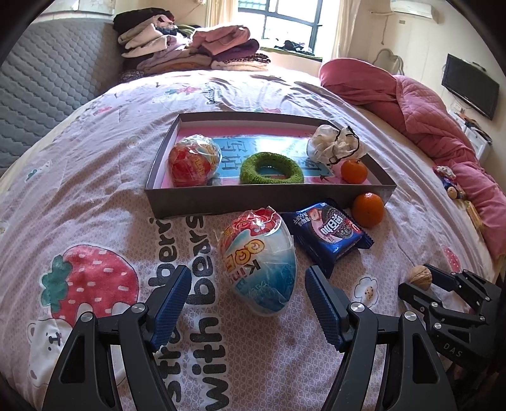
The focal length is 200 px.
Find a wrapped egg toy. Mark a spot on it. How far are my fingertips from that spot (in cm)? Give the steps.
Where the fingertips would meet: at (249, 267), depth ~ 13.1 cm
Wrapped egg toy: at (259, 262), depth ~ 10.2 cm
Ahead = object depth - fingertip depth = 10.2 - 13.1 = -2.9 cm
Right of the fingertips ~ 0.5 cm
Down from the fingertips ~ -1.0 cm
Straight-line distance = sqrt(ahead**2 + right**2 + down**2) = sqrt((-2.9)**2 + 0.5**2 + (-1.0)**2) = 3.1 cm
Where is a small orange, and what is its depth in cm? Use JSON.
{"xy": [354, 171], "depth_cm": 22.6}
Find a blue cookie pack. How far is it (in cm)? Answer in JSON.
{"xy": [329, 232], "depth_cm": 15.2}
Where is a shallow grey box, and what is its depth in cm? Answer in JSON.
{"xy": [247, 198], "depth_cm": 17.9}
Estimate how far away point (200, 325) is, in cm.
11.7
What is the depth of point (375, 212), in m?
0.18
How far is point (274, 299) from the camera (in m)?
0.10
